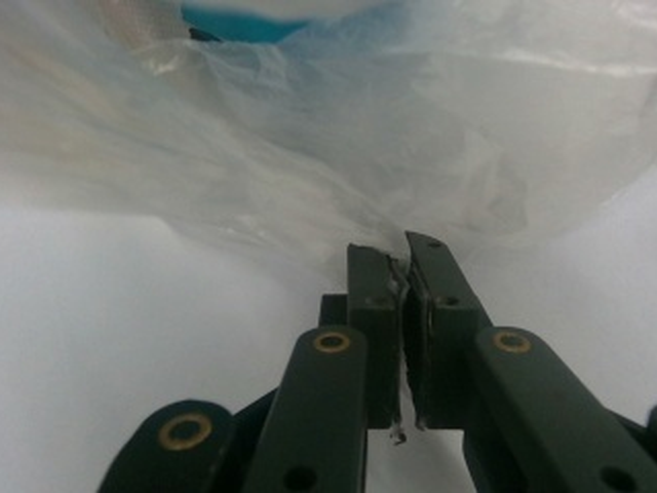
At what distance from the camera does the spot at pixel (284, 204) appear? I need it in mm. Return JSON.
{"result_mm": 150}

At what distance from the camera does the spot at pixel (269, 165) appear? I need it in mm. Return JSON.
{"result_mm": 155}

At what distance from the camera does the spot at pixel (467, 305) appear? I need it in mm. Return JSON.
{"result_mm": 78}

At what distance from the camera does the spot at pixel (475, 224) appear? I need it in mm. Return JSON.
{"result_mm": 147}

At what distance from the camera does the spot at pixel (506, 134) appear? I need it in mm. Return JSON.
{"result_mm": 157}

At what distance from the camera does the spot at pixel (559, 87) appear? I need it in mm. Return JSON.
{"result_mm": 163}

